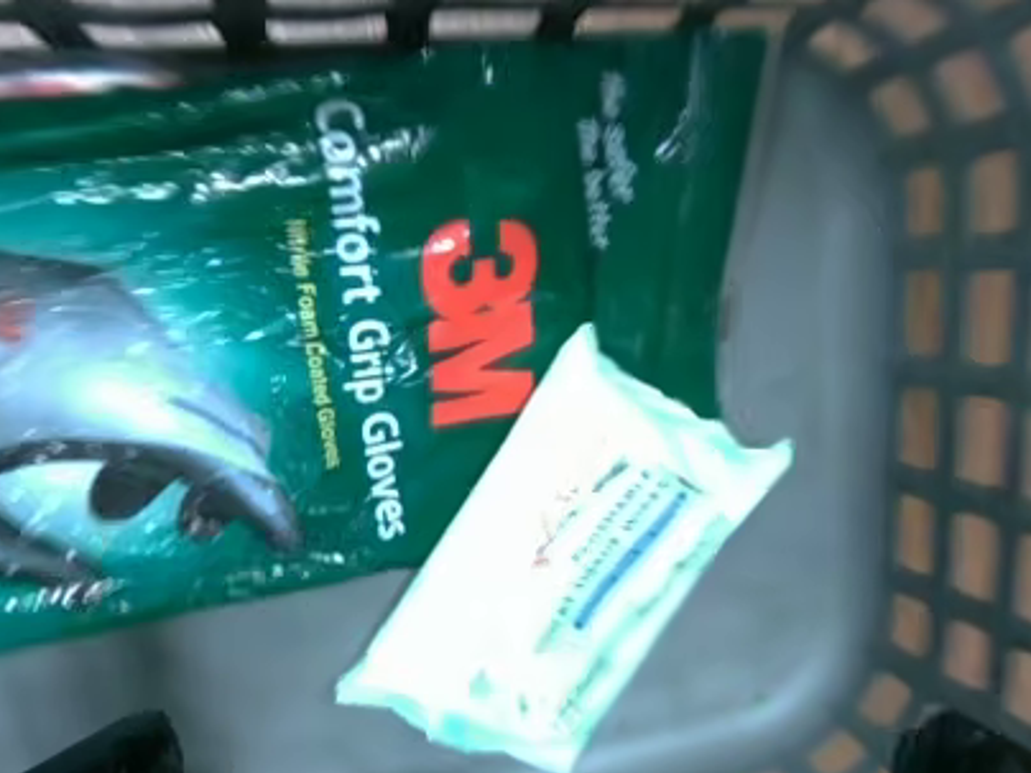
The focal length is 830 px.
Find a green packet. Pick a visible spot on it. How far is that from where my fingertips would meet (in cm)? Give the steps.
Where the fingertips would meet: at (545, 754), depth ≈ 9.5 cm
Green packet: at (151, 327), depth ≈ 18.2 cm
Ahead = object depth - fingertip depth = 18.2 - 9.5 = 8.7 cm
Right of the fingertips ≈ -8.8 cm
Down from the fingertips ≈ -6.3 cm
Straight-line distance = √(ahead² + right² + down²) = √(8.7² + (-8.8)² + (-6.3)²) = 13.9 cm
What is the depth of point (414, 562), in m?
0.24
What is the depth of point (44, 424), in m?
0.18
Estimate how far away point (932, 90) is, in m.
0.21
